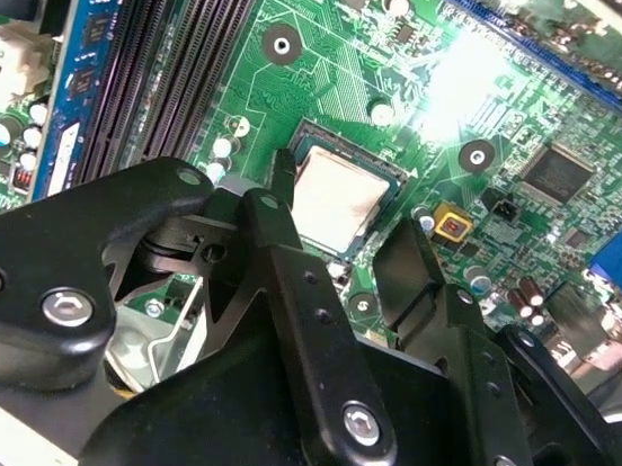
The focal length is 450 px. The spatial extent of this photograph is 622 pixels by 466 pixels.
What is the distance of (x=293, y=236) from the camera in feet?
0.343

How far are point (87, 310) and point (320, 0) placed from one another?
10.9 cm

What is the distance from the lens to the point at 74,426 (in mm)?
61

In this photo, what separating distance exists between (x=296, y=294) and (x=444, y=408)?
0.036m

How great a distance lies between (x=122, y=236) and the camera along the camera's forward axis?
84 millimetres

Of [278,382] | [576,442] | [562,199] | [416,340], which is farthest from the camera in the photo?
[562,199]

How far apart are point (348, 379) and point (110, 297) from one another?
0.039m

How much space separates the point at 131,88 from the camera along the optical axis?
0.138 metres

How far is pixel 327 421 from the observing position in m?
0.062

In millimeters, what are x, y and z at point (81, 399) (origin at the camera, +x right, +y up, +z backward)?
(-33, -24, -65)

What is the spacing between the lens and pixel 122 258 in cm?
8.8

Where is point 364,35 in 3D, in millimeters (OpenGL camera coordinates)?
(16, 60, -135)

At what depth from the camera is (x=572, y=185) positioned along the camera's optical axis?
15.9 cm

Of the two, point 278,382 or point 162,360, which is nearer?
point 278,382

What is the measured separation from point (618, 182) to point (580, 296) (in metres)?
0.046

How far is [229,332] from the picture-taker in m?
0.096

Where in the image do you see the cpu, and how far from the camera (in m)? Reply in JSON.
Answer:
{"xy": [339, 198], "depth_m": 0.157}

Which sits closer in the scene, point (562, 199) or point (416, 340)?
point (416, 340)
